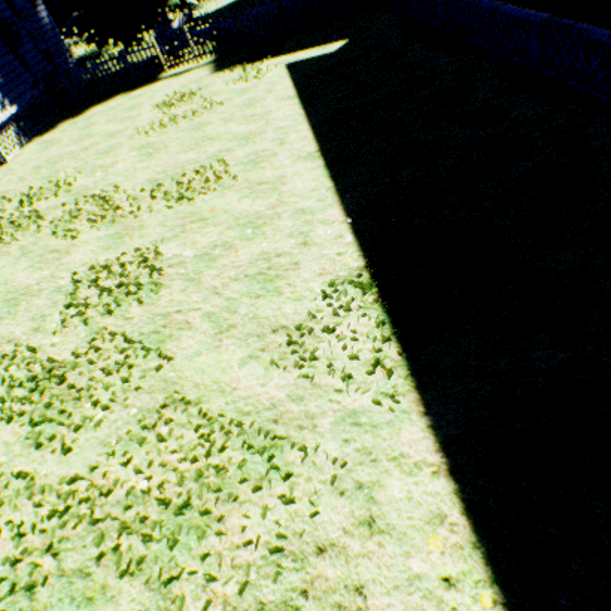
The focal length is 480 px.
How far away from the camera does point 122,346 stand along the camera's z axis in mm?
6058

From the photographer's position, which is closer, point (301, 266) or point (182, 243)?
point (301, 266)

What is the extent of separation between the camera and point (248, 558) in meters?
3.59

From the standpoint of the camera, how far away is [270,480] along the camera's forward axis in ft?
13.0

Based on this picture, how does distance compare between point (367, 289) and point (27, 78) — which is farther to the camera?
point (27, 78)

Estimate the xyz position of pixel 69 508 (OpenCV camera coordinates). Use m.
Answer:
(-2.11, 1.82, 4.41)

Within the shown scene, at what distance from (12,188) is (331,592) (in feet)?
43.8

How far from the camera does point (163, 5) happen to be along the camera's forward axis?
65.3 ft

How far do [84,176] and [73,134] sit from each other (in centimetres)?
479

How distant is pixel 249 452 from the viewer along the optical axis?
423 centimetres

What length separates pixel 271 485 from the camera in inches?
157

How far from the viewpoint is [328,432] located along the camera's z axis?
4189 mm

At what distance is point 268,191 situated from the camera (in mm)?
8224

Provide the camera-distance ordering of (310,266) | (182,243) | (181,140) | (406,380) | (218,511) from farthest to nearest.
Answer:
(181,140) > (182,243) > (310,266) > (406,380) > (218,511)

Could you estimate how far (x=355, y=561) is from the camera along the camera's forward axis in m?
3.34

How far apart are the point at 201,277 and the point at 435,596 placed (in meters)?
4.89

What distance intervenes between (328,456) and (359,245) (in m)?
3.05

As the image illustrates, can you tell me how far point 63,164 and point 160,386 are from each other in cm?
1046

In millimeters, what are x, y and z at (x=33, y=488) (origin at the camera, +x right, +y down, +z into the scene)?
(-2610, 1753, 4740)

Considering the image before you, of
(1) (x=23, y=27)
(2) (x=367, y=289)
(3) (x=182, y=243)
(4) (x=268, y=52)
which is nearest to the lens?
(2) (x=367, y=289)

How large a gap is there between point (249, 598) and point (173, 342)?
316 cm

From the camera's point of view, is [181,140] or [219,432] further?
[181,140]

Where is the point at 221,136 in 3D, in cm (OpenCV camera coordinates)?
(-196, -397, 1122)
